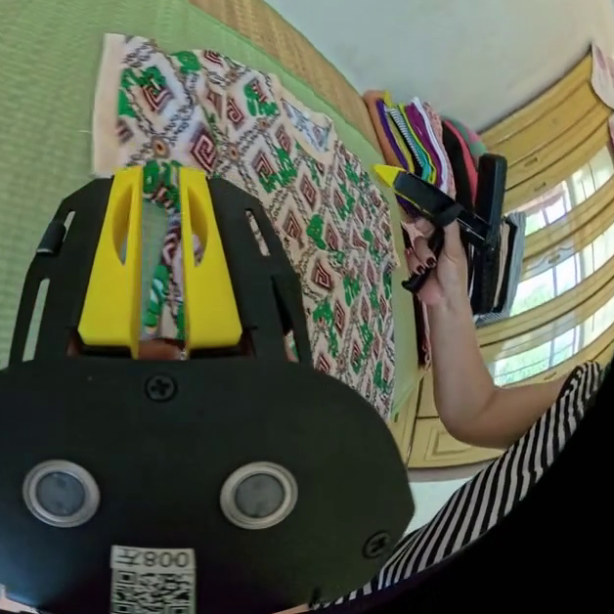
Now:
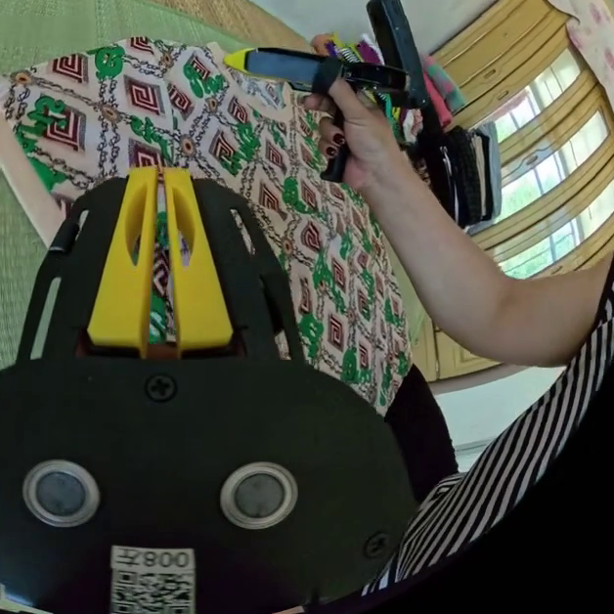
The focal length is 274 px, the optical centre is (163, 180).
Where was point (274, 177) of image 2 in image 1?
[303, 209]
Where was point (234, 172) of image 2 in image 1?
[268, 190]
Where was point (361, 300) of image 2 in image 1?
[354, 352]
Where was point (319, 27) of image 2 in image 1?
[373, 83]
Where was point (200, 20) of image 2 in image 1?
[259, 47]
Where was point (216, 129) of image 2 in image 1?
[260, 148]
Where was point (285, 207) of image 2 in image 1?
[306, 239]
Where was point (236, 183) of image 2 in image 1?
[267, 199]
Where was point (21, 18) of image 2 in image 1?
[98, 4]
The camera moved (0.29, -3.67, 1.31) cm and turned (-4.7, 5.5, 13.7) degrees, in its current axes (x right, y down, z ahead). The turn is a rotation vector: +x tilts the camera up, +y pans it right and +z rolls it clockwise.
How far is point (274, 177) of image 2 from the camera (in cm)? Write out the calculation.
Match in image 1: (303, 209)
Lens distortion: too large to triangulate
Estimated depth ≈ 47.3 cm
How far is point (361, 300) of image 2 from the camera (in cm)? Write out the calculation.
Match in image 1: (354, 352)
Lens distortion: too large to triangulate
Estimated depth ≈ 46.8 cm
